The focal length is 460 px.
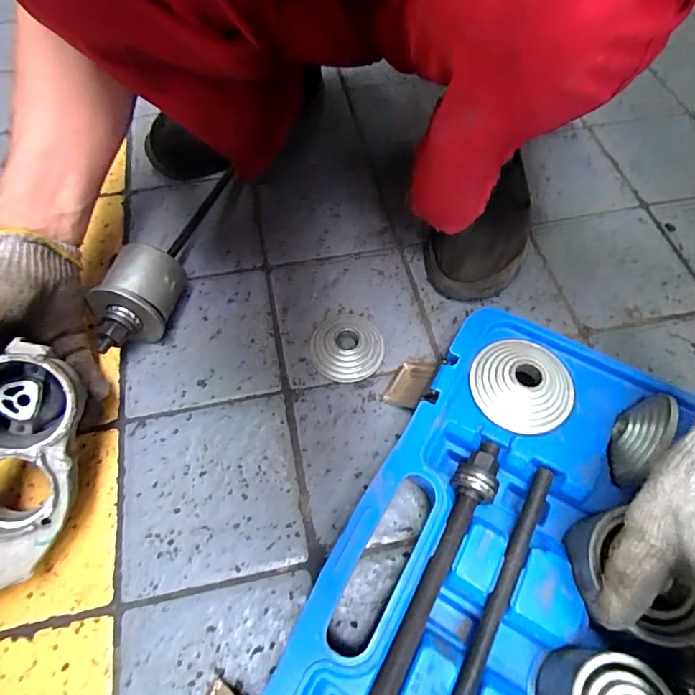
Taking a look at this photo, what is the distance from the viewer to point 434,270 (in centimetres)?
49.6

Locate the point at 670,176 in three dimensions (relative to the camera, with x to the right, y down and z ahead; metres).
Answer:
(0.424, -0.224, 0.601)

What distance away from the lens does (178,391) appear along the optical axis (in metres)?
0.443

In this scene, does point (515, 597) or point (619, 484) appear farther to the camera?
point (619, 484)

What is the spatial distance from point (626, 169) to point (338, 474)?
536mm

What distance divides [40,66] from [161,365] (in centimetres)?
26.9

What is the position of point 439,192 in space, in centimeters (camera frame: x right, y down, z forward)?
(7.3, -12.4, 36.6)

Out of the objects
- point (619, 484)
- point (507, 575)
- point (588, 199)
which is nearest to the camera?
point (507, 575)

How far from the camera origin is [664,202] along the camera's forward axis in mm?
559

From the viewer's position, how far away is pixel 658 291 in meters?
0.499

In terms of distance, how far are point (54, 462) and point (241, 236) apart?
0.303 metres

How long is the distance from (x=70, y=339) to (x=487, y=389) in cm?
37.5

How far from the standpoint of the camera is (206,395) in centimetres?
44.2

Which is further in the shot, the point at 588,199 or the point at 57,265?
the point at 588,199

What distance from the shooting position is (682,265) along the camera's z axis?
0.516 m

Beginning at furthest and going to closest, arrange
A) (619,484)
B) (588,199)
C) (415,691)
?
(588,199)
(619,484)
(415,691)

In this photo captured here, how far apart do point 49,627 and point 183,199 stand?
451 mm

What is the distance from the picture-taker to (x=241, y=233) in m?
0.536

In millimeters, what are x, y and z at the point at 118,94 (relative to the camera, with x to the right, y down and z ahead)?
(-209, -231, 419)

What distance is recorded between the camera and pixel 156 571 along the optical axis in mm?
367

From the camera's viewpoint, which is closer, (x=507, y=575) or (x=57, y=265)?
(x=507, y=575)

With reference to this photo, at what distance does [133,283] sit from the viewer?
0.422 metres

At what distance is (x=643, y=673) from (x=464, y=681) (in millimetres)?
106
